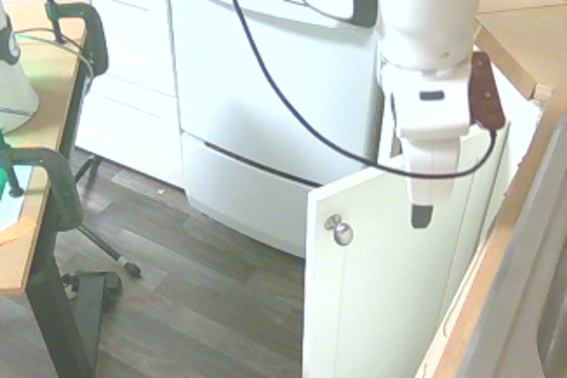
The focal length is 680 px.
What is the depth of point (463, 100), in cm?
59.4
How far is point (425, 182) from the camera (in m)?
0.62
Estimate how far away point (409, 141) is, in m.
0.60
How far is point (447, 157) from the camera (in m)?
0.60
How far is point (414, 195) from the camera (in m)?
0.63
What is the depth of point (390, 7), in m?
0.57
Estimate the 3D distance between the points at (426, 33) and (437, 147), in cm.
10.1
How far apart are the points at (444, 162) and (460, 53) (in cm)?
9.7
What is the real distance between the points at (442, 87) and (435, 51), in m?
0.04
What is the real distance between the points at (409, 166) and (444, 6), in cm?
14.6
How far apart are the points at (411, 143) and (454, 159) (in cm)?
4.1
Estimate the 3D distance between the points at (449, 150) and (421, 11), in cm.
12.8
